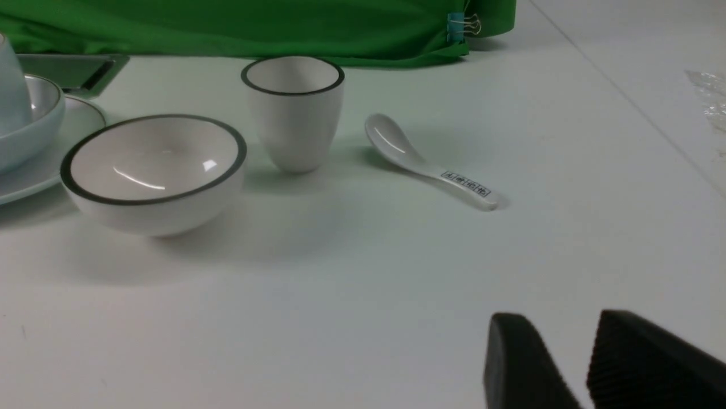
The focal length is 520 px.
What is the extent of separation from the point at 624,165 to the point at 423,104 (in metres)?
0.199

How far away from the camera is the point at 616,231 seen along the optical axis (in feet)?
1.229

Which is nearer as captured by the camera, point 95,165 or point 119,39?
point 95,165

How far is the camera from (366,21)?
60.3cm

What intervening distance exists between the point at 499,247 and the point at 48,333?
28.0 cm

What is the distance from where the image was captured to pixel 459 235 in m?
0.367

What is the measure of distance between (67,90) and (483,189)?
43.0 cm

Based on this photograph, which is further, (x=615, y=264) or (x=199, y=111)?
(x=199, y=111)

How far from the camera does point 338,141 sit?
0.472 m

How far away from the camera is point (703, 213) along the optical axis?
0.393m

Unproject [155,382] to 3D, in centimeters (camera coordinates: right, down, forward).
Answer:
(-10.6, 9.1, 26.6)

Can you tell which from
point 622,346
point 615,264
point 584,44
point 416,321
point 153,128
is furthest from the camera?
point 584,44

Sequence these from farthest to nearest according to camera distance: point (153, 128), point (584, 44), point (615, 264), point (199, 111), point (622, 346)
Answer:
1. point (584, 44)
2. point (199, 111)
3. point (153, 128)
4. point (615, 264)
5. point (622, 346)

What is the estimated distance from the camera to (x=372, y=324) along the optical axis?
11.81 inches

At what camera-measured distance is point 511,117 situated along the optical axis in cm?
51.6

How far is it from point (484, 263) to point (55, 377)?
10.06 inches

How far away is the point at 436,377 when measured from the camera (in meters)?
0.271

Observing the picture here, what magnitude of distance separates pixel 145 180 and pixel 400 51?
364mm

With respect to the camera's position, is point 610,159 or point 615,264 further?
point 610,159

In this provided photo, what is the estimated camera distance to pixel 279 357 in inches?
11.01

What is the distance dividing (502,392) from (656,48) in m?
0.756

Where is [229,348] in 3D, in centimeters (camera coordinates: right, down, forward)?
(-7.3, 7.9, 28.4)

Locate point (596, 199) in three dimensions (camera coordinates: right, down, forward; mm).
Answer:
(185, -4, 407)
